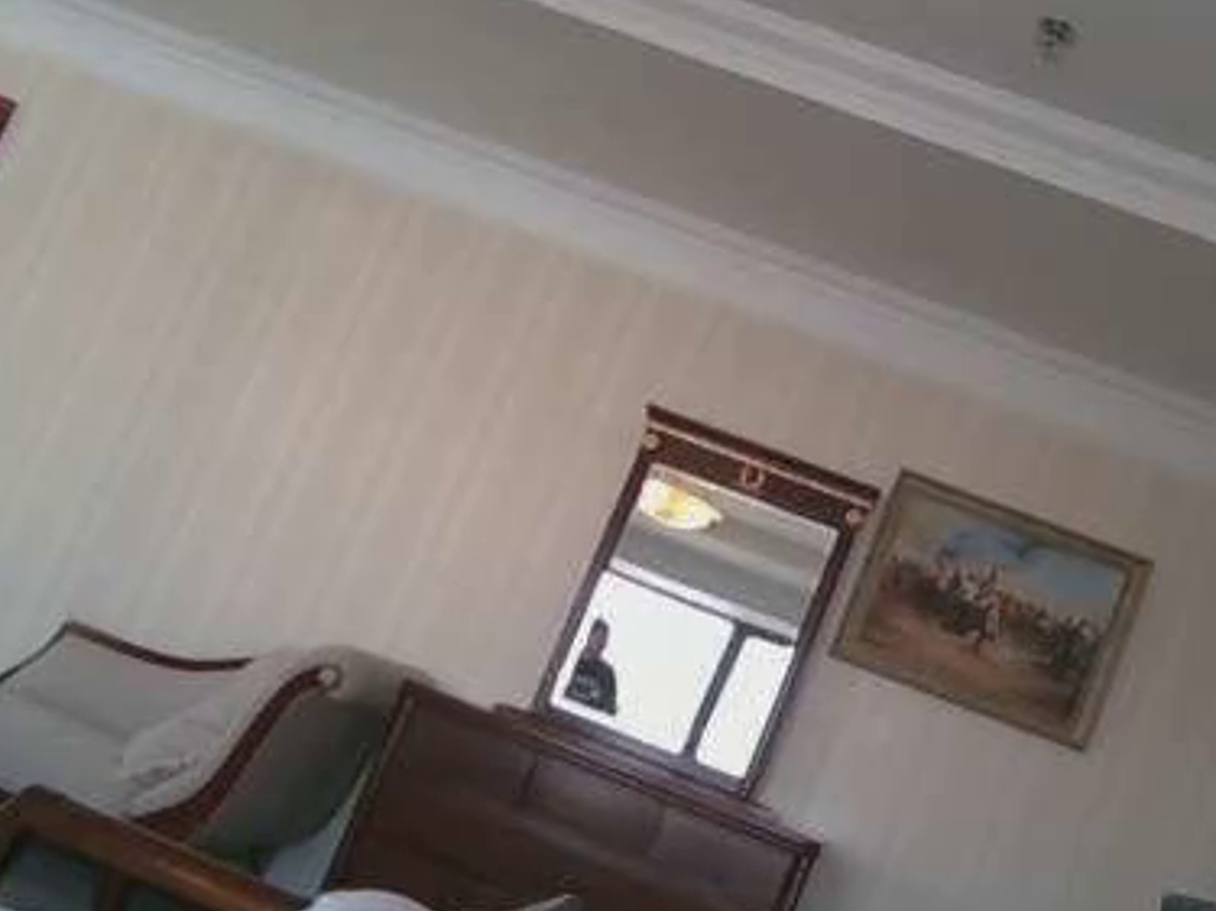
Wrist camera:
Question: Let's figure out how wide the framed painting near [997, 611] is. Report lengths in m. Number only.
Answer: 0.78

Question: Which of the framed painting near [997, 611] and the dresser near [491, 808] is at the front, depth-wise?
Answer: dresser

